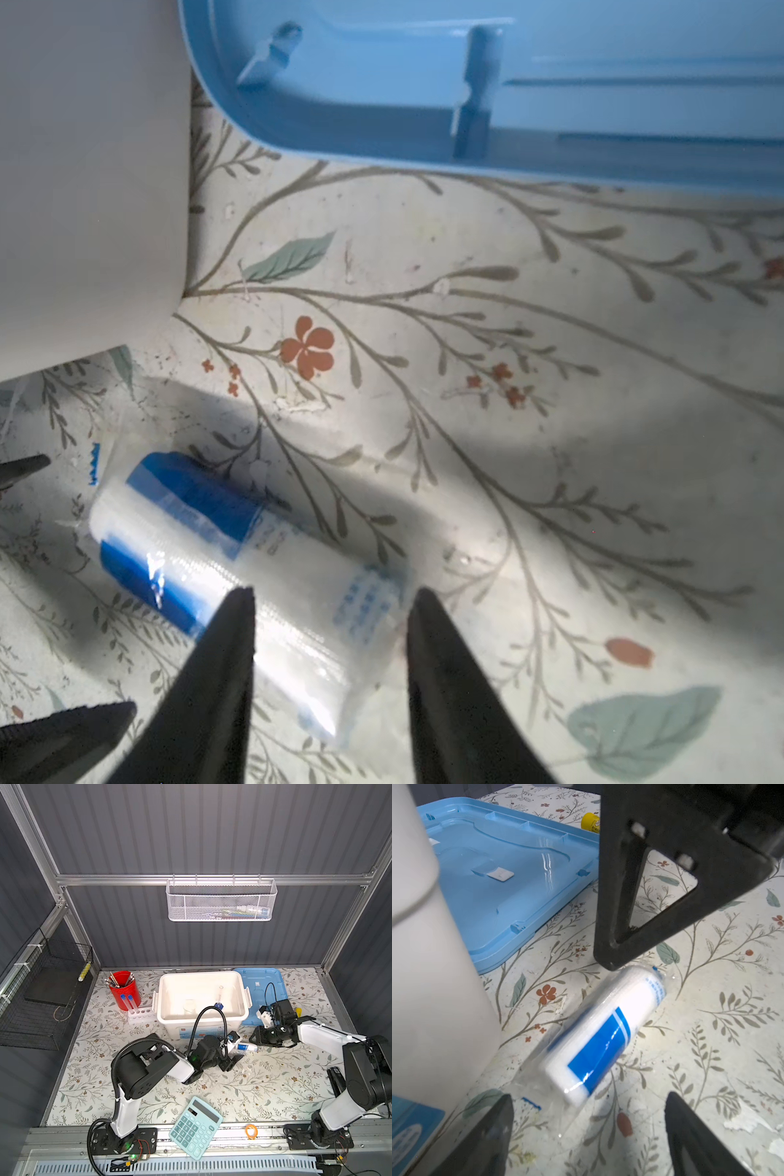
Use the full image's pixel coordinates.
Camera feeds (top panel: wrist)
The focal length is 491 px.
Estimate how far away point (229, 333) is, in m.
0.141
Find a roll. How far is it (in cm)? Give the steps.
Position in the image: (202, 538)
Opposite edges: (92, 506), (382, 670)
Apparent span = √((382 - 92)² + (670 - 506)²) = 333 px
Physical span ≈ 8.6 cm
Distance = focal length · physical span / apparent span = 491 · 8.6 / 333 = 12.7 cm
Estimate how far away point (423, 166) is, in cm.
9.4
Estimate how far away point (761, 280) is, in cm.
8.6
